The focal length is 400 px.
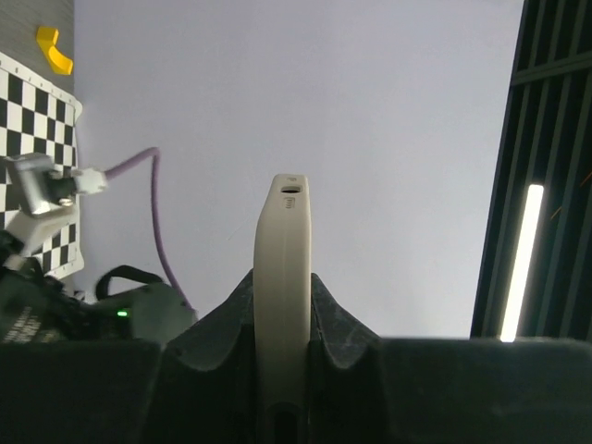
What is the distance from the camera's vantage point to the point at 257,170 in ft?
2.835

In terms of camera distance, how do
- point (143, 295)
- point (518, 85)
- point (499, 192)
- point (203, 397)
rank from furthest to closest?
point (499, 192) → point (518, 85) → point (143, 295) → point (203, 397)

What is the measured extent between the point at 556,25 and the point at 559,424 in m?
2.919

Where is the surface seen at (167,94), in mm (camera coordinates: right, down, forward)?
(-262, -259, 807)

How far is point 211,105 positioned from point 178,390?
2.753ft

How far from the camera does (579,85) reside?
7.120ft

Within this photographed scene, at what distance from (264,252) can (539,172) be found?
2757 mm

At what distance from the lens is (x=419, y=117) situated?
0.898 m

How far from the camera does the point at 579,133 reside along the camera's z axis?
81.14 inches

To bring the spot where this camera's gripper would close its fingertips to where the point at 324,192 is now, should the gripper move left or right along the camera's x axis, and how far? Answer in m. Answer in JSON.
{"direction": "right", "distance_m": 0.069}

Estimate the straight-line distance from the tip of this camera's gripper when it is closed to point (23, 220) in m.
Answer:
0.204

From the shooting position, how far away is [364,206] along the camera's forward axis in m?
0.917

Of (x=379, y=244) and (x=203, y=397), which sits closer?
(x=203, y=397)

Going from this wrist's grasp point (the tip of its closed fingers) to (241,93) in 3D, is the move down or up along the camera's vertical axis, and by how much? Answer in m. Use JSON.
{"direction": "up", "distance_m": 0.286}

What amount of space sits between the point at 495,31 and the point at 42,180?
96.1cm

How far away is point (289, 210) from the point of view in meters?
0.096

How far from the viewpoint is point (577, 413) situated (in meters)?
0.031

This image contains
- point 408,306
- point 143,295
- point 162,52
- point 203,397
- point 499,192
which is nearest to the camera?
point 203,397

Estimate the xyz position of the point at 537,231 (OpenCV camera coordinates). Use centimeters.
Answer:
(141.8, 5.8, 235.3)

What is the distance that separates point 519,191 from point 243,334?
2.877 m

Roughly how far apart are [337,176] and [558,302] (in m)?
1.986

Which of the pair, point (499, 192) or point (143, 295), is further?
point (499, 192)

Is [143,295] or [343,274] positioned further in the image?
[343,274]

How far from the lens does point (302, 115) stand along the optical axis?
857mm

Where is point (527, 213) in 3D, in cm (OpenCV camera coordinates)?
(139.3, -5.2, 241.4)

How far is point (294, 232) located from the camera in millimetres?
91

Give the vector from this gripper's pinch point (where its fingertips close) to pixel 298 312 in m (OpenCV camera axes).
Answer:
(0.007, 0.000, -0.064)
